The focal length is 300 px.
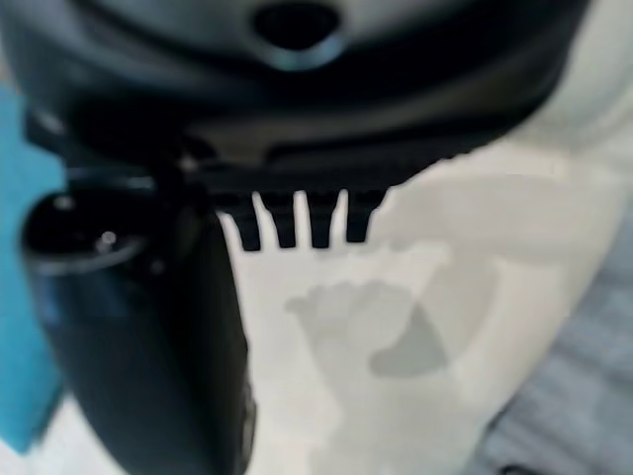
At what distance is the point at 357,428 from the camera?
0.191 metres

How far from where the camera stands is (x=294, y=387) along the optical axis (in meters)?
0.220

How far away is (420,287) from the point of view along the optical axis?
0.193m

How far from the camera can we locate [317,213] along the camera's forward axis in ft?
0.372

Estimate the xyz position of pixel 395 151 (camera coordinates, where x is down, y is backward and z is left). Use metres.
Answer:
(-0.021, -0.066, -0.018)

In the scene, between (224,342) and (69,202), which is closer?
(69,202)

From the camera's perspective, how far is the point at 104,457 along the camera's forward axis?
307mm

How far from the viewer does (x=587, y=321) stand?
0.573ft

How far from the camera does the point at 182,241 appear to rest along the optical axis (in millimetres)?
66

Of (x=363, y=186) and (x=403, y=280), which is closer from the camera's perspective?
(x=363, y=186)

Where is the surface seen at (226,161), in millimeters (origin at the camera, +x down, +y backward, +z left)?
(-19, -66, 20)

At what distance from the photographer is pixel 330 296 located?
223 millimetres

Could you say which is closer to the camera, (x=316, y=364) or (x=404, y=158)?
(x=404, y=158)

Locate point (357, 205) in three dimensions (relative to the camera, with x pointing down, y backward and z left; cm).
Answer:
(-1.5, -10.8, -1.5)

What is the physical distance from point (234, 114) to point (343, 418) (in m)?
0.200

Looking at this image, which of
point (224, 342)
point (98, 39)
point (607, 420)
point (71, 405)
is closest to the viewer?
point (98, 39)

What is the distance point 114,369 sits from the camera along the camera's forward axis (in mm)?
70

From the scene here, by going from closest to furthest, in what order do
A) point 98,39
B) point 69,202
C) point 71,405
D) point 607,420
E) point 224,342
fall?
1. point 98,39
2. point 69,202
3. point 224,342
4. point 607,420
5. point 71,405

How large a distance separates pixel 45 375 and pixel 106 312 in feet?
1.163

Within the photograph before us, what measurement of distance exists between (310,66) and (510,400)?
207 mm

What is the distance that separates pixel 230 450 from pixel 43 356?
1.086 feet

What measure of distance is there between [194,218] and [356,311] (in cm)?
15.8

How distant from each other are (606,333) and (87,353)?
24.2cm
